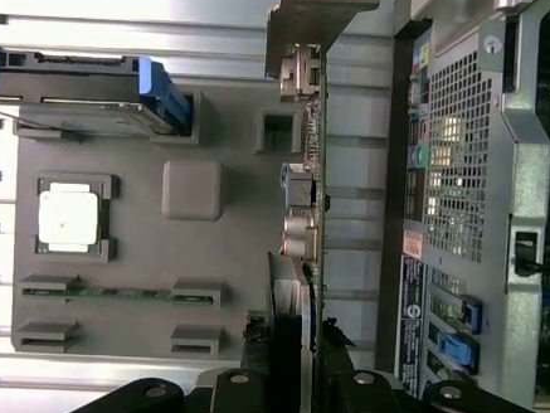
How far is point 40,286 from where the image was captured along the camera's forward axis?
0.350 meters

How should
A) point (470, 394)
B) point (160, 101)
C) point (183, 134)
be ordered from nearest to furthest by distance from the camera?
point (470, 394), point (160, 101), point (183, 134)

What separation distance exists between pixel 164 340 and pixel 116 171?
0.133 meters

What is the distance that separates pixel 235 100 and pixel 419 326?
22.0 cm

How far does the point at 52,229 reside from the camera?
0.358m

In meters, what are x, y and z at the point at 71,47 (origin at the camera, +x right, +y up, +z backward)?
(-0.157, 0.123, -0.374)

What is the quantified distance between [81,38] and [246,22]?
128 mm

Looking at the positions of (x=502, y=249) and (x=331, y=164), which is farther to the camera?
(x=331, y=164)

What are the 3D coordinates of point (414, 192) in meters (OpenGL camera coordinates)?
(0.098, 0.010, -0.351)

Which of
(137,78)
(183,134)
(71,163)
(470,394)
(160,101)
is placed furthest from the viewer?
(71,163)

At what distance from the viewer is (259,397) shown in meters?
0.099

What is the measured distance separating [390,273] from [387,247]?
2.0 cm

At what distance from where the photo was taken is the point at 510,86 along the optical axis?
233mm

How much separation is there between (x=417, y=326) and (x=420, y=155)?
0.130 m

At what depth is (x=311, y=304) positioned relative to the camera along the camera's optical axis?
139 millimetres

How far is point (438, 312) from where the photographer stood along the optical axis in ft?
1.082

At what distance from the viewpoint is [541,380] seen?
0.379m

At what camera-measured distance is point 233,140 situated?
14.82 inches

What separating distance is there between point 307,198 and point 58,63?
0.143m

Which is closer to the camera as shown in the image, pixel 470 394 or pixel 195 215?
pixel 470 394

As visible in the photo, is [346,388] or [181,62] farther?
[181,62]

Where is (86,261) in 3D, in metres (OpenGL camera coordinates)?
(-0.139, -0.040, -0.363)

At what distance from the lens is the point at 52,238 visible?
0.358 meters
